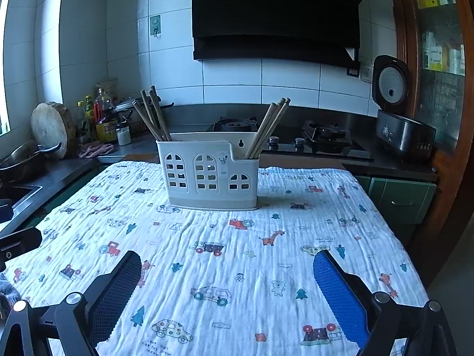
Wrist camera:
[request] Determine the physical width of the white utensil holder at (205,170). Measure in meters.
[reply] 0.188m
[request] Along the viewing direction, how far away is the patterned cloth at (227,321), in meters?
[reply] 0.230m
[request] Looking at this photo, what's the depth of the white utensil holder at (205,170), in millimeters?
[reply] 406mm
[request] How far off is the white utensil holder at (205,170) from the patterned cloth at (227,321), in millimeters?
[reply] 265mm
